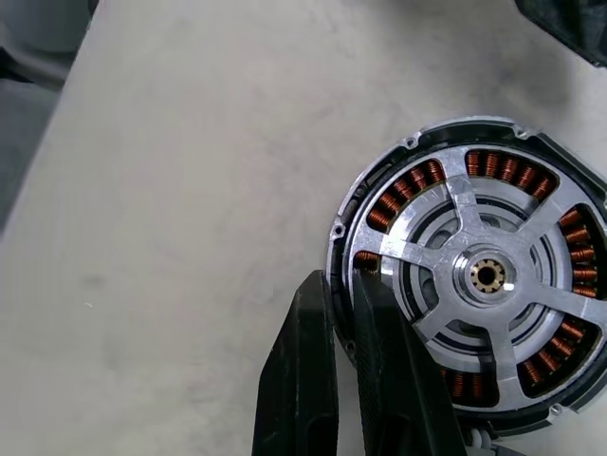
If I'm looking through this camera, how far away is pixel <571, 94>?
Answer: 5.5 in
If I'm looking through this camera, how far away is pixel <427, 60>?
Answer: 5.6 in
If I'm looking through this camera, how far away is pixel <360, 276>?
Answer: 3.7 in
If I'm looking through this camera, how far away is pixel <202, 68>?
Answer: 5.6 in
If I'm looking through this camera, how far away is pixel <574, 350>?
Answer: 3.9 in
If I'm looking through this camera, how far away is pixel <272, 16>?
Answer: 5.7 in
